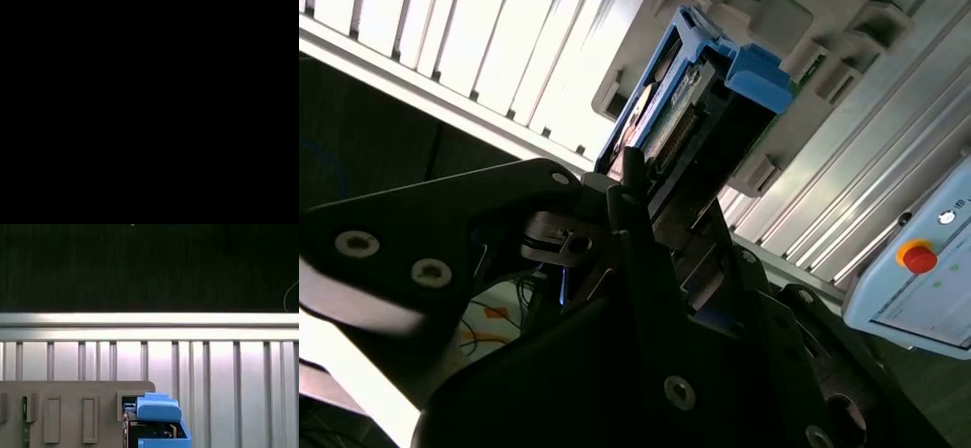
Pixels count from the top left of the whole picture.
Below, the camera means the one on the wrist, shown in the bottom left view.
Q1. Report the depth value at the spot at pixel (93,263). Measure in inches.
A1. Approximately 50.8 inches.

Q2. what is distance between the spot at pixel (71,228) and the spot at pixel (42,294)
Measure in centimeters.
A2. Approximately 26.9 centimeters.

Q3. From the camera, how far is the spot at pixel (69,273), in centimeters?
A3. Approximately 127.7 centimeters.

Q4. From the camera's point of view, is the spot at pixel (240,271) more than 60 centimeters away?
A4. Yes.

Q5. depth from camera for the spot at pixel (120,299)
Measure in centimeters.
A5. Approximately 127.7 centimeters.

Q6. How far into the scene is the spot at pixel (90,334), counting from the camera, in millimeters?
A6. Approximately 439 millimeters.

